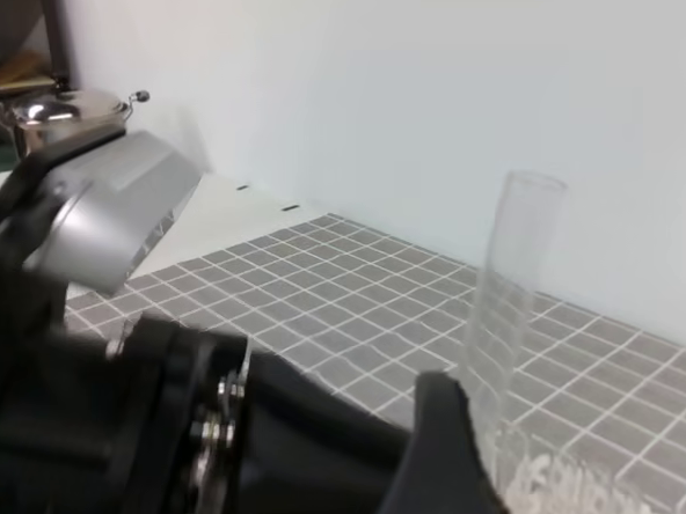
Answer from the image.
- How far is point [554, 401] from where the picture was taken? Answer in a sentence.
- In camera coordinates, point [554, 401] has a depth of 64.8 centimetres.
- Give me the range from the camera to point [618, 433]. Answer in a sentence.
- The z-distance from the camera to point [618, 433] is 60.5 centimetres.
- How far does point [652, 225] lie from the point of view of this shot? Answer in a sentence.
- The distance between the lens and point [652, 225] is 73.5 centimetres.
